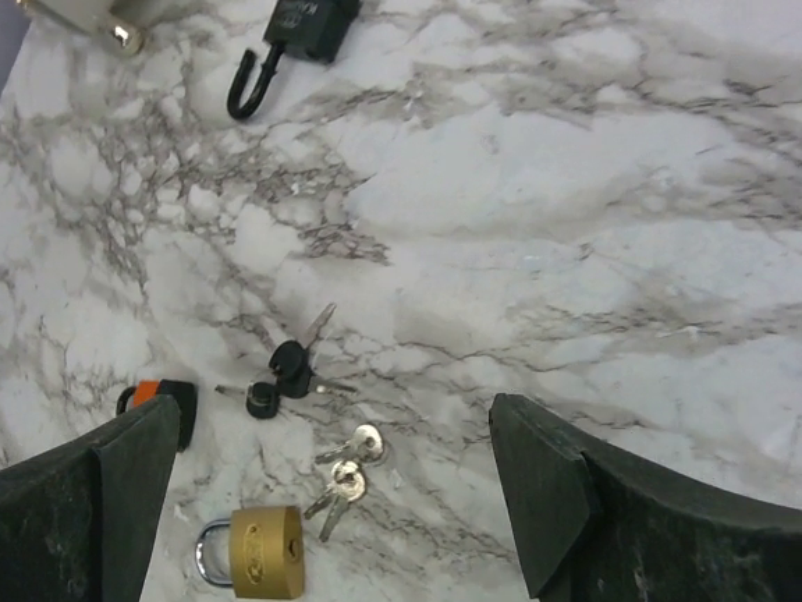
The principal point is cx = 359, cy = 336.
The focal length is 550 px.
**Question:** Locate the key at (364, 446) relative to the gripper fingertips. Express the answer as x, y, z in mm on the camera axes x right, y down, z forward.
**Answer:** [10, 40, 145]

